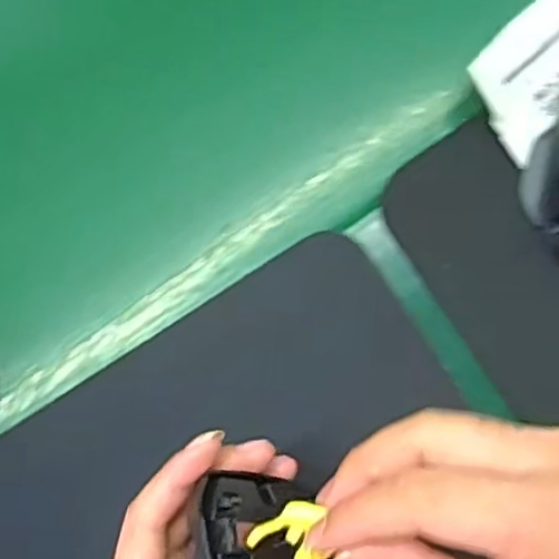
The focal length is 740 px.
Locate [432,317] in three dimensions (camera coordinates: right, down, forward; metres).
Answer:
(0.084, 0.022, 0.410)

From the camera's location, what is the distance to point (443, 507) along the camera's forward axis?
0.21 m

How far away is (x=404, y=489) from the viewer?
0.22m

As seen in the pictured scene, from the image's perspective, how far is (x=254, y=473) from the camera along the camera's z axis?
295mm

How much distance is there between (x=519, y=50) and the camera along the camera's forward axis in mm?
412

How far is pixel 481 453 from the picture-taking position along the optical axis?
0.752 feet

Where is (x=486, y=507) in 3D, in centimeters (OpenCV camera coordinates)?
(5.9, 6.6, 21.1)

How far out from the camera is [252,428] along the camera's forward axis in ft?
1.39

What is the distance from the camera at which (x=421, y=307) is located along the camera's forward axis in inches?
16.15

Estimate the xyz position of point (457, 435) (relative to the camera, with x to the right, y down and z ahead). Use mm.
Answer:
(57, 51, 237)

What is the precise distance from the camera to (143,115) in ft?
1.80

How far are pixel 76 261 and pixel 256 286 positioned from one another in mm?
203

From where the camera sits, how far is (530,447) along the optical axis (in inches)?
8.91
